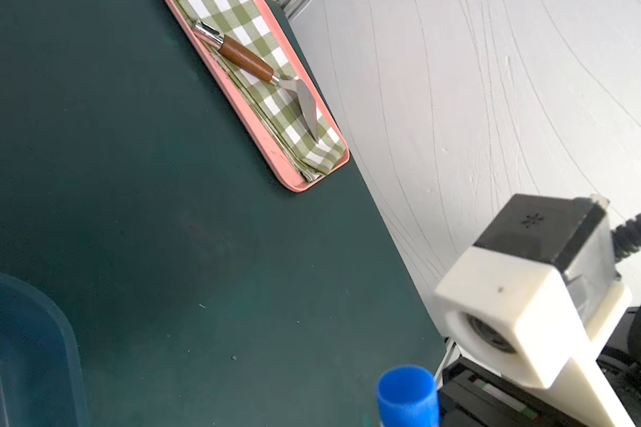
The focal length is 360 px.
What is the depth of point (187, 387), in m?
0.32
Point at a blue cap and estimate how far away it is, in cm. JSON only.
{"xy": [413, 404], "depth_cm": 8.6}
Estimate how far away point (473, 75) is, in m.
0.60
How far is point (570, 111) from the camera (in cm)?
55.6
